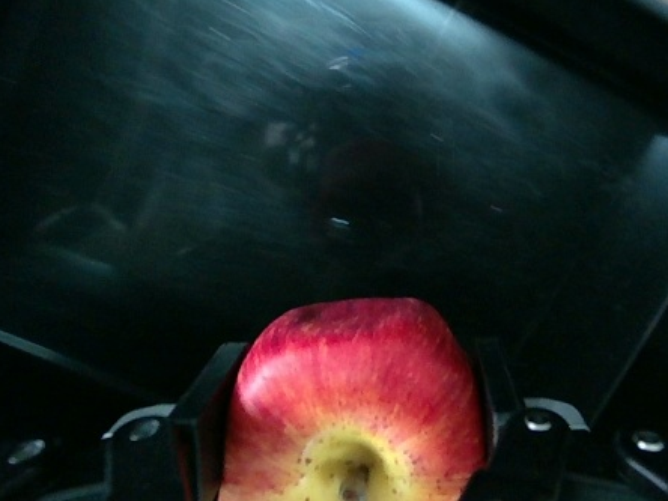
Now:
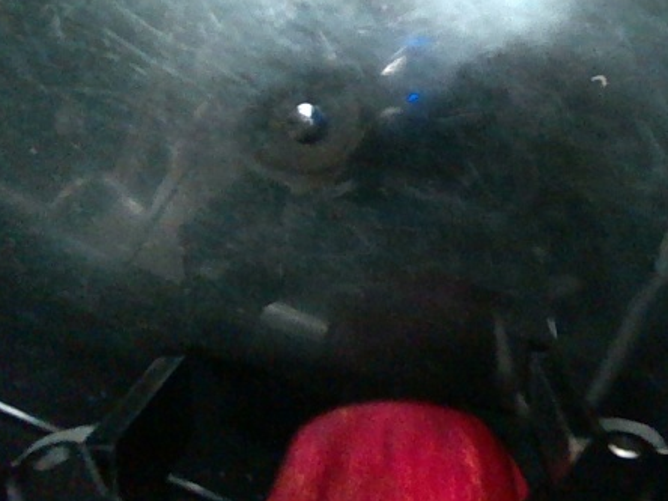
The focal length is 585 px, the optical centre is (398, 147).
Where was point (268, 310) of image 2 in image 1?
hidden
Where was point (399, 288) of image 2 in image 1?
hidden
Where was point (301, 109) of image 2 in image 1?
[334, 220]
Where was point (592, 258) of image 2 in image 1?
[490, 301]
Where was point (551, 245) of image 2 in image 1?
[468, 295]
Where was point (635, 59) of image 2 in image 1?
[513, 198]
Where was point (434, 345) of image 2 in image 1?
hidden
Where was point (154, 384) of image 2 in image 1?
on the gripper
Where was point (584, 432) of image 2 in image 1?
on the gripper
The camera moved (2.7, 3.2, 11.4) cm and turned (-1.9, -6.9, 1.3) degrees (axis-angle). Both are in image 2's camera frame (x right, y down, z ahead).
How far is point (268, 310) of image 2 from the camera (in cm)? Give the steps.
In image 1: hidden, so can't triangulate
Depth by eye ≈ 15.2 cm
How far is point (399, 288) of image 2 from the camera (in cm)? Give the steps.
In image 1: hidden, so can't triangulate
Depth by eye ≈ 14.7 cm
